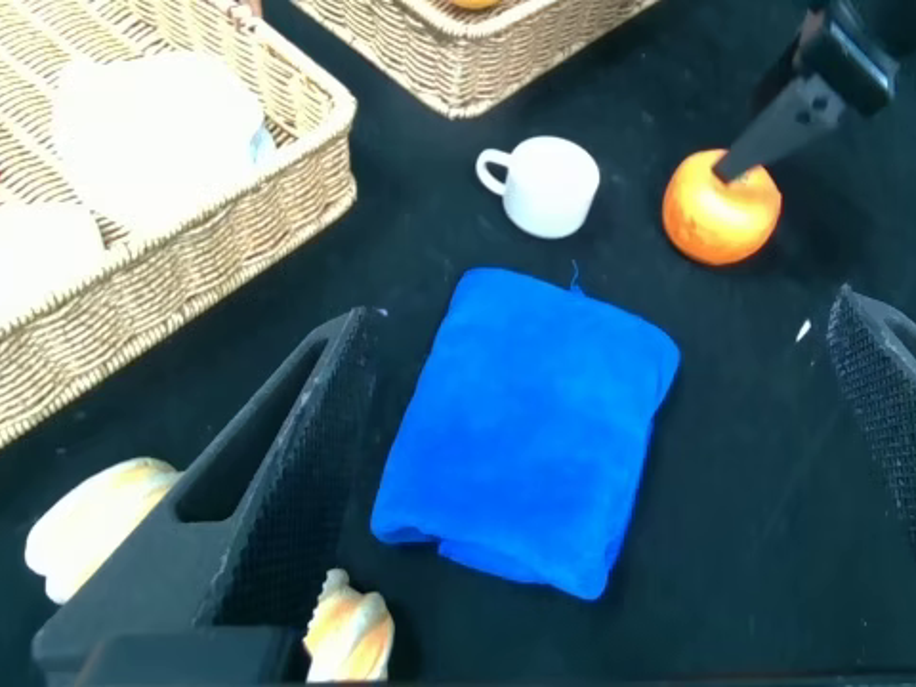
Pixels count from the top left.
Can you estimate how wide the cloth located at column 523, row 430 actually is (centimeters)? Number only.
11.8
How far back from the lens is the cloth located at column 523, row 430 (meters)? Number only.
0.288
